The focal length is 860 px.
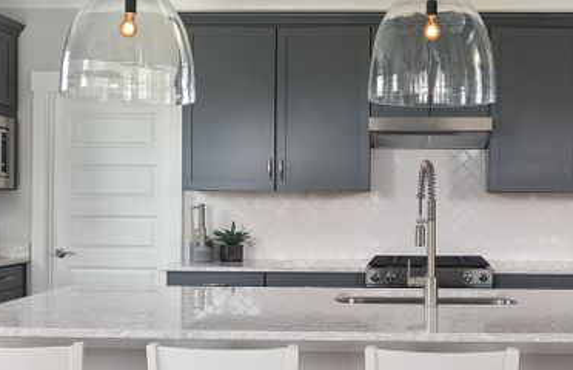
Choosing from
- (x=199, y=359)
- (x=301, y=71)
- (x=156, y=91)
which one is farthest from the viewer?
(x=301, y=71)

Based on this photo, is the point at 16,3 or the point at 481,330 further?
the point at 16,3

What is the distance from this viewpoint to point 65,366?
2269 millimetres

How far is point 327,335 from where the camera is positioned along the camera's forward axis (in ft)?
7.64

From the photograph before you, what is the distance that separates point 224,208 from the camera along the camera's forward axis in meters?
5.65

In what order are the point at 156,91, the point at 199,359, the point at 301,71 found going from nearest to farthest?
the point at 199,359, the point at 156,91, the point at 301,71

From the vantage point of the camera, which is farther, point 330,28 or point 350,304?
point 330,28

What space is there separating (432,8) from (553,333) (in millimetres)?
992

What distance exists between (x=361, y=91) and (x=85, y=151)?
6.20ft

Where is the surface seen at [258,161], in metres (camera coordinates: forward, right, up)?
(5.30, -0.17, 0.14)

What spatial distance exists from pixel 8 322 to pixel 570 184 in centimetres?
371

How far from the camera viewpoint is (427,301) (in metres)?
2.93

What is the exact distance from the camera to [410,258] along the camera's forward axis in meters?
5.13

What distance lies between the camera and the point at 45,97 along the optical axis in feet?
19.0

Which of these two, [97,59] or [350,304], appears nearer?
[97,59]

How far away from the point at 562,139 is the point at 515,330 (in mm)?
3066

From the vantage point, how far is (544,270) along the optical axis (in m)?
5.01

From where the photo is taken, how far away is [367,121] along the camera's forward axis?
524 cm

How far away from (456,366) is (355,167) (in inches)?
124

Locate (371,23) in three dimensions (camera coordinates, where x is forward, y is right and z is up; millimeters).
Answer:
(5279, 521, 969)

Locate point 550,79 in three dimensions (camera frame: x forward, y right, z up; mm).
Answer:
(5209, 1596, 632)

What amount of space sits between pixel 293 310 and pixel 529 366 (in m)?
0.79

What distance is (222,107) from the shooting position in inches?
210
